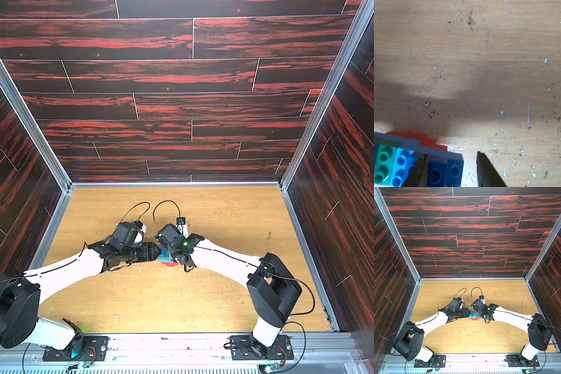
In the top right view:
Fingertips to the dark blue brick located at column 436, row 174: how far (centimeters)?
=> 1.3 centimeters
